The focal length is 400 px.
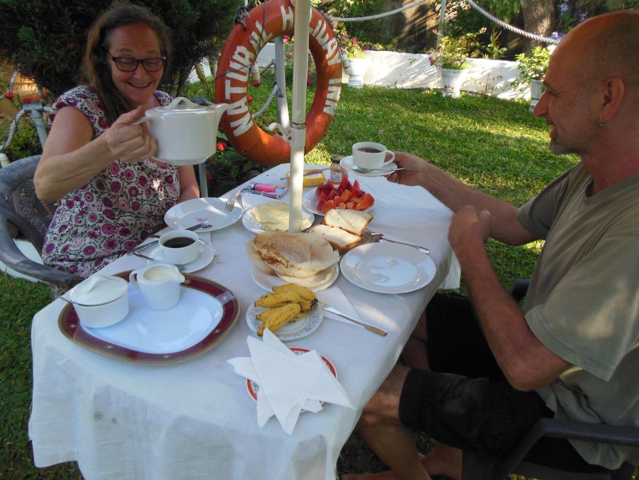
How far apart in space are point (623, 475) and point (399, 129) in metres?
5.21

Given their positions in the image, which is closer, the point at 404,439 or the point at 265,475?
the point at 265,475

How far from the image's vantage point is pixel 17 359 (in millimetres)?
2265

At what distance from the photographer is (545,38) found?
5451mm

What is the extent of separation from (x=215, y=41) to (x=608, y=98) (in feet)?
9.92

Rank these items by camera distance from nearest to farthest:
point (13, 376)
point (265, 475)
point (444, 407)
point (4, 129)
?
point (265, 475)
point (444, 407)
point (13, 376)
point (4, 129)

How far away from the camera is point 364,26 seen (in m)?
9.48

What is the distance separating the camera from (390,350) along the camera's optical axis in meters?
1.06

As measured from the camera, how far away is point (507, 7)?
7.85 m

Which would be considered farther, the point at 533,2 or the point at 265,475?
the point at 533,2

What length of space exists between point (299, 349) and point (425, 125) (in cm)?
569

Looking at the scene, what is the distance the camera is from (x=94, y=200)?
1.69m

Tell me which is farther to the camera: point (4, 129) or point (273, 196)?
point (4, 129)

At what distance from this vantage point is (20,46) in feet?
8.28

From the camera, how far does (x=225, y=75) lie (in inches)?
88.8

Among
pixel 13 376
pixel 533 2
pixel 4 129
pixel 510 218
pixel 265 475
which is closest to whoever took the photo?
pixel 265 475

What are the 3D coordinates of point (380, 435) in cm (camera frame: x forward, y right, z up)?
(141, 21, -68)

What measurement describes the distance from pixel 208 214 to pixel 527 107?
7.02m

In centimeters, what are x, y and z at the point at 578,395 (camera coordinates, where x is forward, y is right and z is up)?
(115, 74, -44)

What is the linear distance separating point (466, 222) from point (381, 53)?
7.60 m

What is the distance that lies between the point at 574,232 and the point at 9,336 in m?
2.93

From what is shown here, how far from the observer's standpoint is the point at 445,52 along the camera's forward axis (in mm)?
7557

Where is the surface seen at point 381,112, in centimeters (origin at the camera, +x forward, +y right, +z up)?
(654, 100, 207)
